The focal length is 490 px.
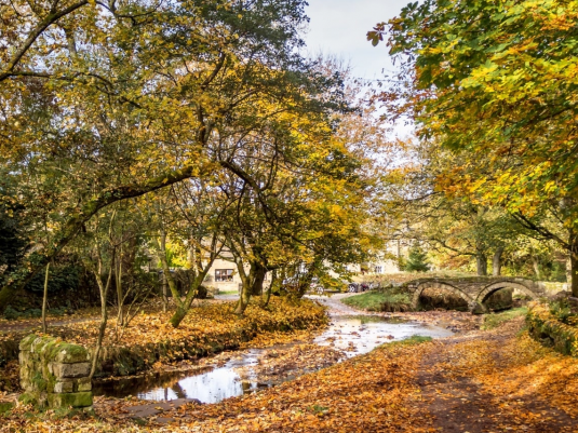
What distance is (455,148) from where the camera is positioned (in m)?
7.56

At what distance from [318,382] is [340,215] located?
588 cm

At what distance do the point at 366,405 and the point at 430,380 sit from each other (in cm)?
287

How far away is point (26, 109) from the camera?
11.7 metres

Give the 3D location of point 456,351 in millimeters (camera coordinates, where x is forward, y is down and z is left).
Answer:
(15448, 4437, -5504)

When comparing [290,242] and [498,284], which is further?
[498,284]

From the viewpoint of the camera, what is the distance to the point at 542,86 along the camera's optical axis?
18.6ft

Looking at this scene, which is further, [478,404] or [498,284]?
[498,284]

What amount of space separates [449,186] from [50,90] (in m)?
7.38

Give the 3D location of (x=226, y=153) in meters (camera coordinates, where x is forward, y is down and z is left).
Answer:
(15.61, -1.92, 1.89)

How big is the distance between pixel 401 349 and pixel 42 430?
1188 cm

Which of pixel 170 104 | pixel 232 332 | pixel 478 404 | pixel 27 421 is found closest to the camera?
pixel 27 421

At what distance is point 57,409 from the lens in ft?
27.3

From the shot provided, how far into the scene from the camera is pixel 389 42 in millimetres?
7223

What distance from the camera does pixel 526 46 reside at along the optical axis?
5.57m

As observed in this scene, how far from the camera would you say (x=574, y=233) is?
518 inches

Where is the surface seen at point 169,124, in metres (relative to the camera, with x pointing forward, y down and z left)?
(10.40, -1.85, 2.40)

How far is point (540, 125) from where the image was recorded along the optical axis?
23.4 ft

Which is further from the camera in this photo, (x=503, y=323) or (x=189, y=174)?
(x=503, y=323)

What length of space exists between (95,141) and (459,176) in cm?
805

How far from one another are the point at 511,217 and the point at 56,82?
13153mm

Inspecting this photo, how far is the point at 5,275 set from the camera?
18.4 m

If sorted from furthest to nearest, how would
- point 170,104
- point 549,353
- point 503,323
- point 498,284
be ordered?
point 498,284 → point 503,323 → point 549,353 → point 170,104
